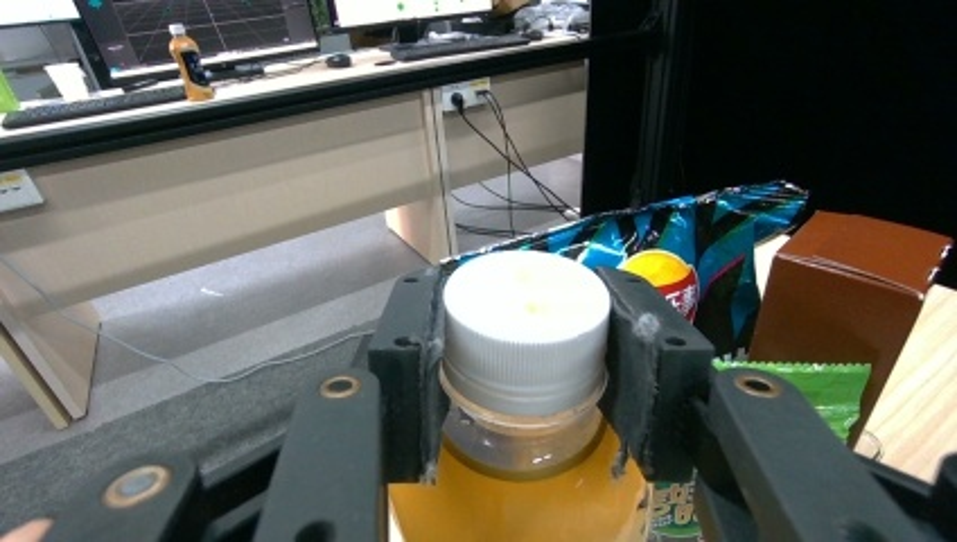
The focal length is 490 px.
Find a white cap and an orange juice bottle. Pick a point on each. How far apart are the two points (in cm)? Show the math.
White cap: pixel (527, 299), depth ≈ 7.8 cm
Orange juice bottle: pixel (529, 486), depth ≈ 8.0 cm
Gap in the image plane ≈ 3.1 cm
Depth gap = 8.0 - 7.8 = 0.2 cm
Straight-line distance = √(gap in the image plane² + depth gap²) = √(3.1² + 0.2²) = 3.1 cm
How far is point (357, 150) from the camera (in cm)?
141.5
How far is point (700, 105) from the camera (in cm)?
127.0
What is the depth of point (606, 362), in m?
0.082
